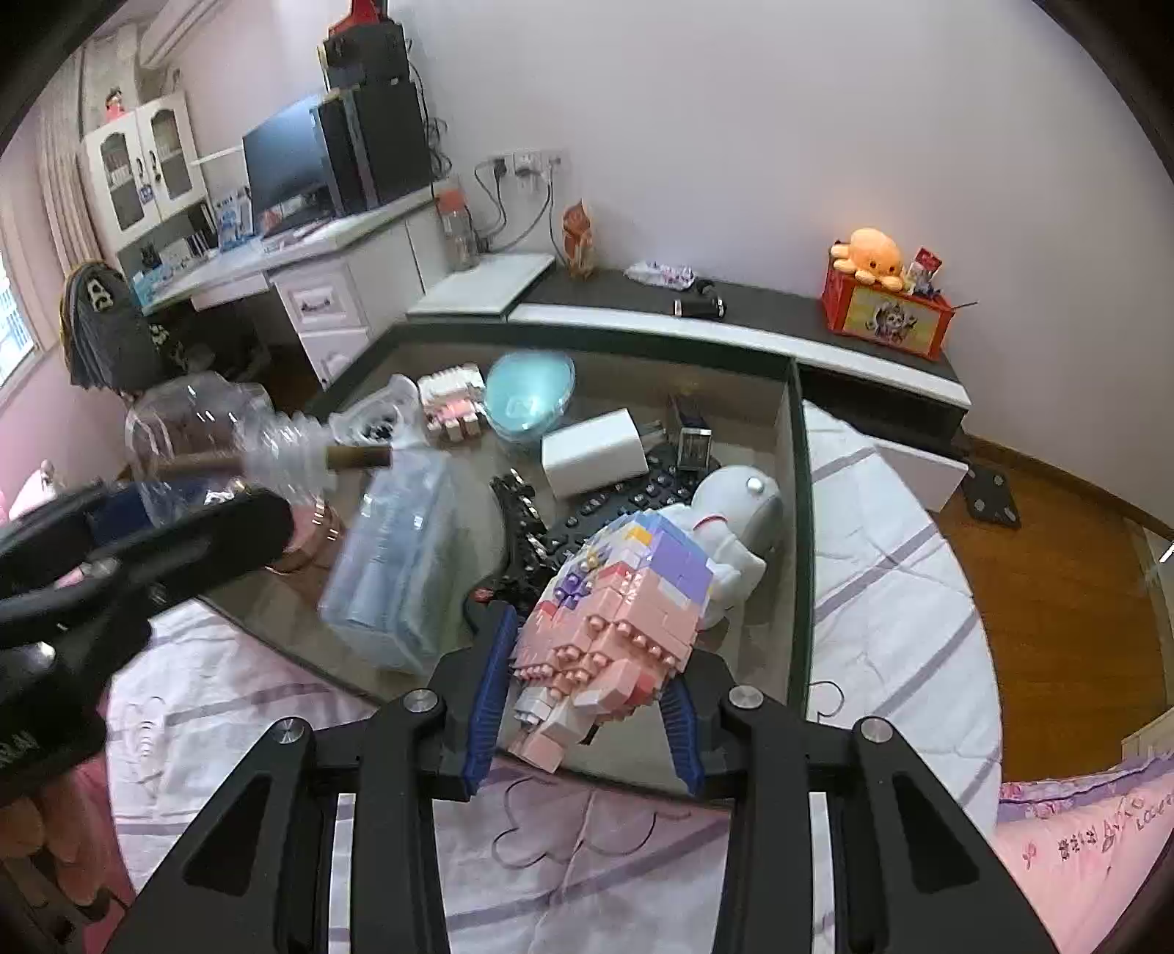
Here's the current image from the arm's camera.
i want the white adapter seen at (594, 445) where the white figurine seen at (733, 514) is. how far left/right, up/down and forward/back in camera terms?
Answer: Right by 0.053 m, then down by 0.032 m, then back by 0.047 m
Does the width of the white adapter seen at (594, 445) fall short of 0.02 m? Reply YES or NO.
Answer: NO
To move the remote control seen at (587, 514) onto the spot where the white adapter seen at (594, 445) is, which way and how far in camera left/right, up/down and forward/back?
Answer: Right by 0.004 m, then up by 0.033 m, then forward by 0.000 m
